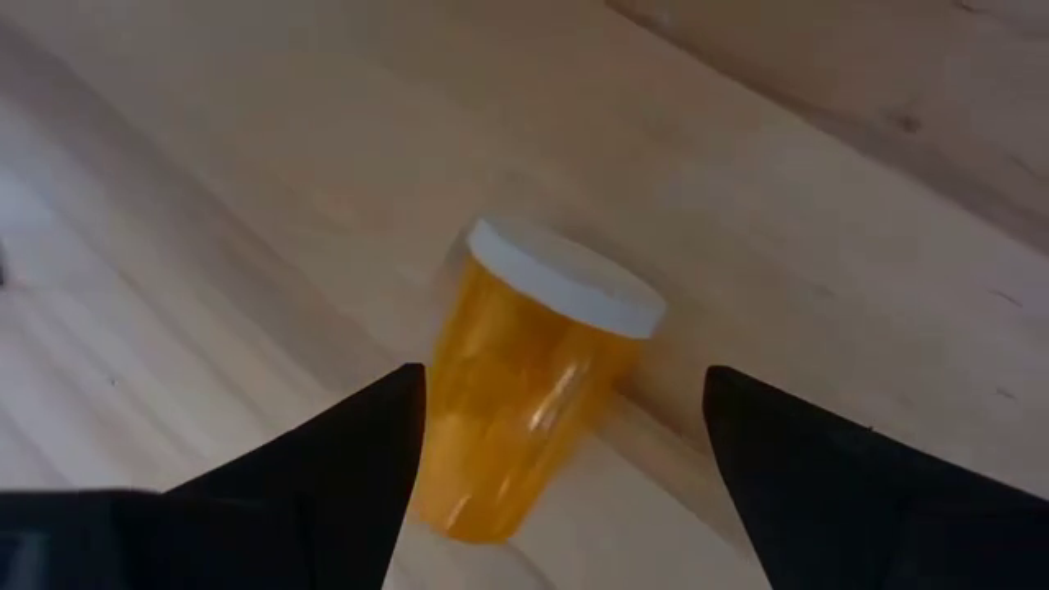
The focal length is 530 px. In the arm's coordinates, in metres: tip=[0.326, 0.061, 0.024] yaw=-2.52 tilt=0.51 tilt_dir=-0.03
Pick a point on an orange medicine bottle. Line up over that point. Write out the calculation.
Orange medicine bottle: pixel (523, 402)
Spot straight below the gripper: (604, 375)
Gap right in the image ≈ -0.015 m
Gap up in the image ≈ -0.005 m
Image right, in the arm's axes = (cos(yaw), sin(yaw)) = (cos(-2.52), sin(-2.52)) = (-0.813, -0.582)
Image up, in the arm's axes = (-sin(yaw), cos(yaw)) = (0.582, -0.813)
Move = gap right * image right + gap up * image up = -0.015 * (-0.813, -0.582) + (-0.005) * (0.582, -0.813) = (0.009, 0.013) m
Goal = tip + move = (0.326, 0.061) + (0.009, 0.013) = (0.335, 0.074) m
Distance to move = sqrt(0.009^2 + 0.013^2) = 0.016 m
Already lined up (within 0.02 m)? 0.016 < 0.02, so yes
